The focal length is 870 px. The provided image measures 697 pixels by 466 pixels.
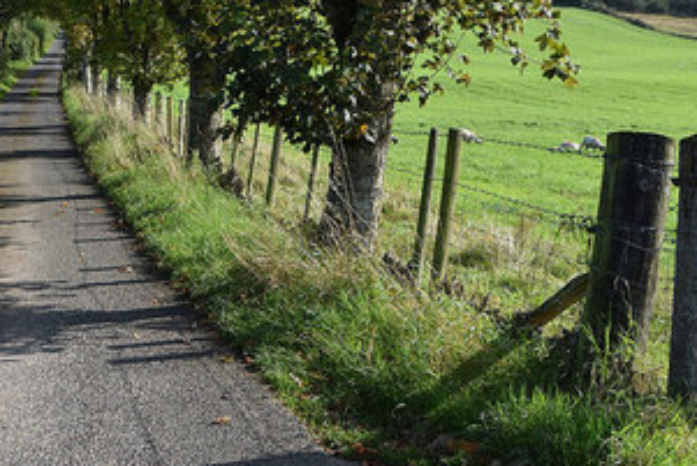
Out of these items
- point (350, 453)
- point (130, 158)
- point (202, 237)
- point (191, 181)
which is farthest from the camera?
point (130, 158)

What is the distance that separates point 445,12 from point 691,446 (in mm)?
4316

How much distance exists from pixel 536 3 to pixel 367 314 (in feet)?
9.99

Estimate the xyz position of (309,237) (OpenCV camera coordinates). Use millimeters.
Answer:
(-388, 37, 8370)

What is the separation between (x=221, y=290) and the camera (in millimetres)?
7606

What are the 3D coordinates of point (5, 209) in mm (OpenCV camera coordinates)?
(-5221, -332, 12728)

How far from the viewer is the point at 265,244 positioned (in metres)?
7.80

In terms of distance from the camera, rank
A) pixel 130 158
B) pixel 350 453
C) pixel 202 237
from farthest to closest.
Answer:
pixel 130 158 > pixel 202 237 > pixel 350 453

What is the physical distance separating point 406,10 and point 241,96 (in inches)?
58.6

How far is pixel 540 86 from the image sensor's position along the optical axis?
5736 cm

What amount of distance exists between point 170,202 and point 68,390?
6.17 m

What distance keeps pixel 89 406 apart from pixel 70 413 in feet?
0.48

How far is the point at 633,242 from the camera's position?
4802 mm

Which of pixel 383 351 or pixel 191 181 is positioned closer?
pixel 383 351

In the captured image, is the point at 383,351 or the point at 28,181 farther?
the point at 28,181

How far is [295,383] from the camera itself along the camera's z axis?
220 inches

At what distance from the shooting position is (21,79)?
6587 cm

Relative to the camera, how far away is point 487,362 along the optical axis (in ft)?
17.2

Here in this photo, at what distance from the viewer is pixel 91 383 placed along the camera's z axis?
5515 millimetres

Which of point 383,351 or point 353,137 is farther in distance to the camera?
point 353,137

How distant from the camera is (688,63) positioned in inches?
2894

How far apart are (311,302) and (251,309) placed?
62cm

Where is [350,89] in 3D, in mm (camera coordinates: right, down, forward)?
(12, -1120, 6772)
